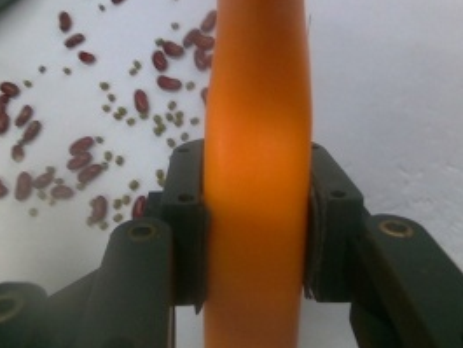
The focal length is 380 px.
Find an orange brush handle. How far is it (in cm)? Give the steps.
Position in the image: (259, 107)
Endpoints: (205, 146), (310, 146)
Size in the image = 310 − 205 = 105 px
Physical size ≈ 2.3 cm
Distance = focal length × physical size ÷ size in the image = 380 × 2.3 ÷ 105 = 8.3 cm
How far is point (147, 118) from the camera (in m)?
0.234
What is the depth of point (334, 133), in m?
0.201
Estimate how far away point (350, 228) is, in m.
0.075
